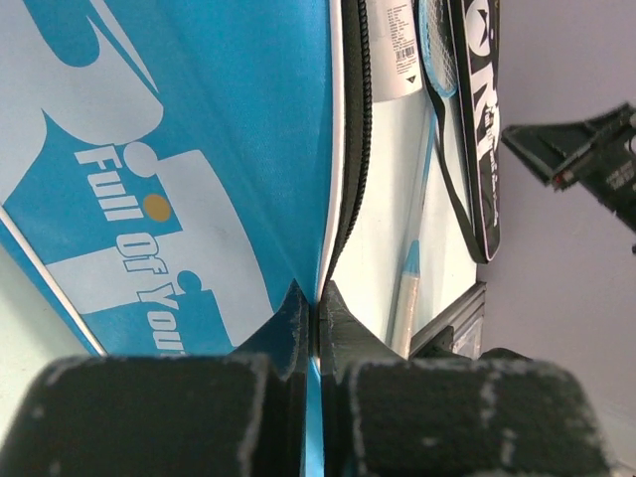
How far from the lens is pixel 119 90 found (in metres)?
0.17

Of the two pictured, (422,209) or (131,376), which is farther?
(422,209)

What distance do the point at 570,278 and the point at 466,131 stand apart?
39.8cm

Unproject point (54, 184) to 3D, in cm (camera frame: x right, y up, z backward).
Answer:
(-12.8, 2.6, -18.8)

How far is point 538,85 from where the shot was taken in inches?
28.61

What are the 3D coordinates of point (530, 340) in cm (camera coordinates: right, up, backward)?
(46.0, -22.4, -83.5)

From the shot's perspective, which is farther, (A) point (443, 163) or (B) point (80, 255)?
(A) point (443, 163)

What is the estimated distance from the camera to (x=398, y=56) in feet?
1.19

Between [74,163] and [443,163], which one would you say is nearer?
[74,163]

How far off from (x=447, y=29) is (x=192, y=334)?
1.658ft

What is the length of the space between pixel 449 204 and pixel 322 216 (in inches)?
22.10

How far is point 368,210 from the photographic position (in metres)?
0.46

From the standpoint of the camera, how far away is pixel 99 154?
18.1 centimetres

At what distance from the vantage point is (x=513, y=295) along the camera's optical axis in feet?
2.74

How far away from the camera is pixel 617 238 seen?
0.70 metres

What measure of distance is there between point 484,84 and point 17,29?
0.60 metres

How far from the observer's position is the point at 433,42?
48.1cm

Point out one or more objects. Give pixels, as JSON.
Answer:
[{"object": "blue racket cover", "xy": [199, 149]}]
